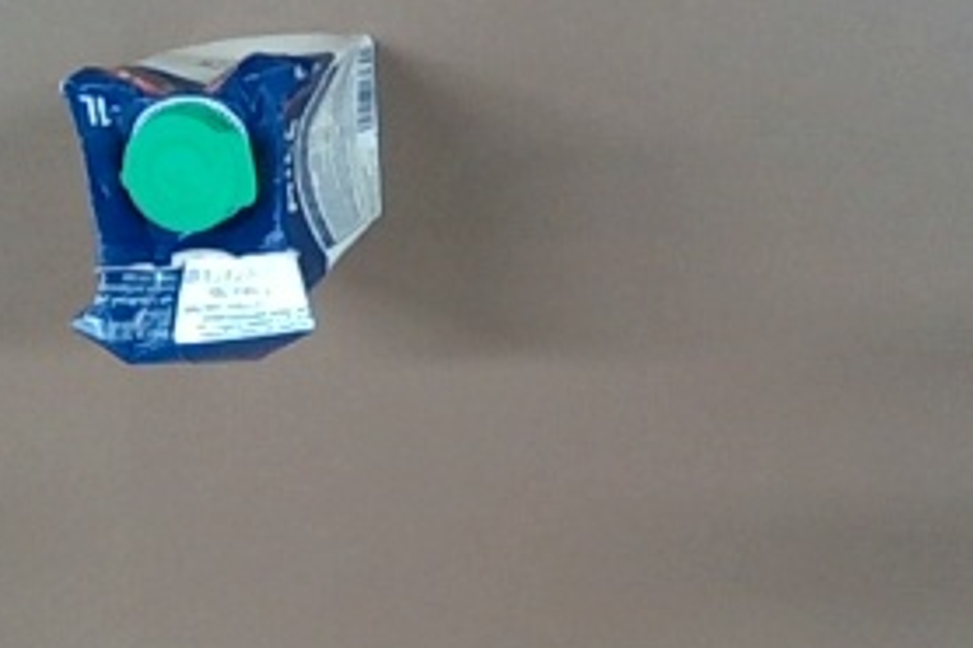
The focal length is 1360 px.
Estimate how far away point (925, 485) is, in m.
0.56
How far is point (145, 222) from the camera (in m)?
0.34
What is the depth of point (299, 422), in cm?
56.3
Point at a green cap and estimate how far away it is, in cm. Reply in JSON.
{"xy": [187, 169], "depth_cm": 33.7}
